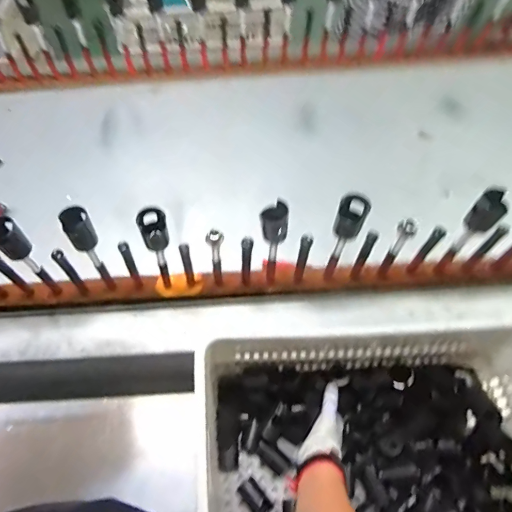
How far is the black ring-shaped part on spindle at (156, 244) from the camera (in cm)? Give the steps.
Edge pixels: (140, 210), (170, 286)
Real size: about 13.6 cm
Size in pixels = sqrt((170 - 140)^2 + (286 - 210)^2) = 82 px
Focal length: about 400 px
Distance = focal length * real size / size in pixels = 400 * 13.6 / 82 = 66.3 cm
